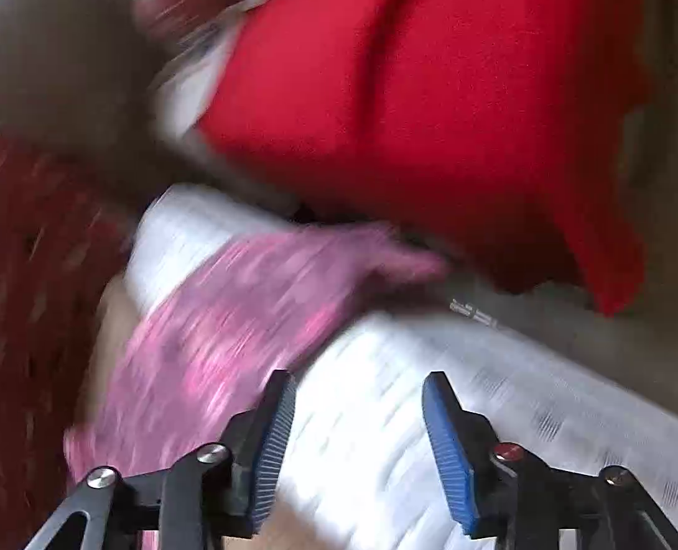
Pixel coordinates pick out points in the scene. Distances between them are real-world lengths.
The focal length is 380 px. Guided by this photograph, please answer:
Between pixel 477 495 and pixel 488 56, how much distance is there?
7.43 inches

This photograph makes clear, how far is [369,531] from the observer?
109 millimetres

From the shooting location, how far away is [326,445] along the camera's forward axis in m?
0.136

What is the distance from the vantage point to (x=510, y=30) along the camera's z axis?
0.501 feet

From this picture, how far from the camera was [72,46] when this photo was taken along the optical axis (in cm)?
46.6

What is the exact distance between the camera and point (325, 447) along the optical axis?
13.6 centimetres

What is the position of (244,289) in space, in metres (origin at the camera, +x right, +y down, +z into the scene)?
(-0.052, 0.008, 0.206)

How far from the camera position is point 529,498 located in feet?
0.182

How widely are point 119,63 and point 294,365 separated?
683mm

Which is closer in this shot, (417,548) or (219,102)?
(417,548)

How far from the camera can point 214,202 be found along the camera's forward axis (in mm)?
316

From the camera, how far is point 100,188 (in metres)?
0.454

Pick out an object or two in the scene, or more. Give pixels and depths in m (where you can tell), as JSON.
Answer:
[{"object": "white ribbed cloth", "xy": [402, 435], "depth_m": 0.129}, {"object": "bright red cloth", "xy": [439, 73], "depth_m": 0.178}, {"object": "cushion", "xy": [4, 322]}, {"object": "purple garment", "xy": [246, 316], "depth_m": 0.194}]

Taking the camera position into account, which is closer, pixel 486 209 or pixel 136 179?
pixel 486 209

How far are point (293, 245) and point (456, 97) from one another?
4.62 inches

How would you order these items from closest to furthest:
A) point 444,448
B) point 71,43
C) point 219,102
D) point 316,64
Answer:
point 444,448, point 316,64, point 219,102, point 71,43

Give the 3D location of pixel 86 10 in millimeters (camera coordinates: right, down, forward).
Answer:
(-458, -477, 449)

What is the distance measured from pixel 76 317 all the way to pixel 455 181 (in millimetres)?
500
